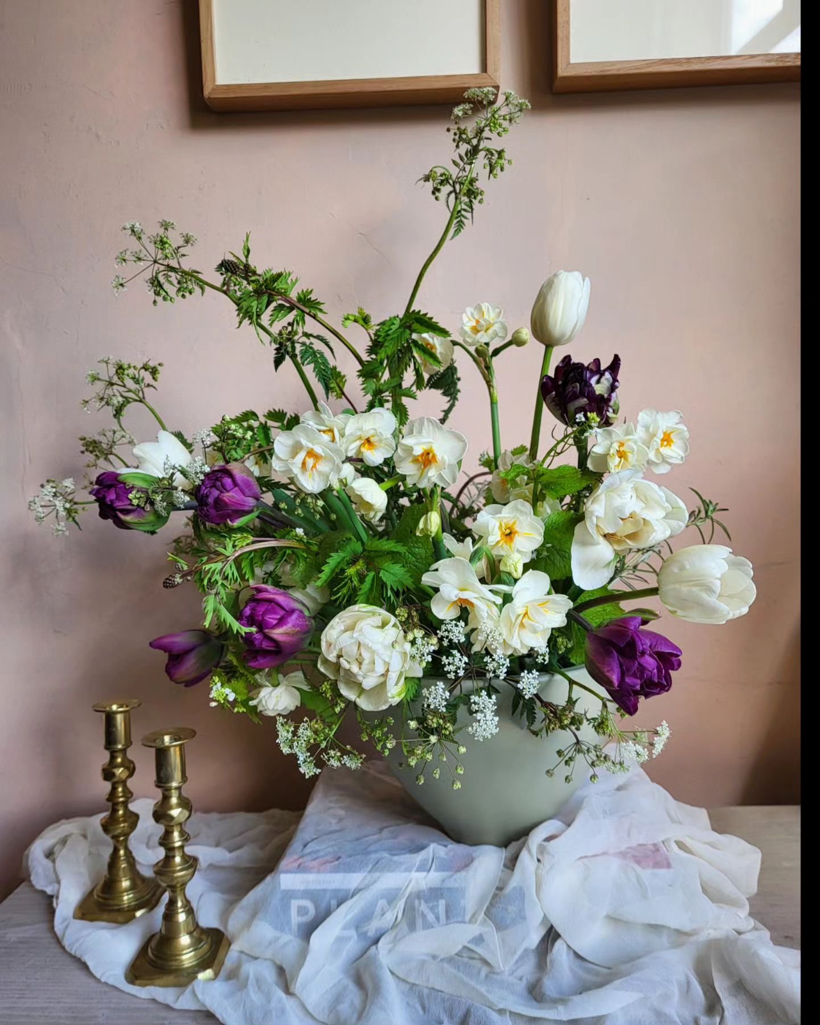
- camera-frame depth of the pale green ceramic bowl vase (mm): 603
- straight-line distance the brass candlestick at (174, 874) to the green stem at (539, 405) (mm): 455
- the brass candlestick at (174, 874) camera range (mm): 624
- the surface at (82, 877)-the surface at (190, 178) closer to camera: surface at (82, 877)
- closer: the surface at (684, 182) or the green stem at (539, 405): green stem at (539, 405)
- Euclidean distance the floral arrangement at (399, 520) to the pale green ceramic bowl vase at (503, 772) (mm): 201
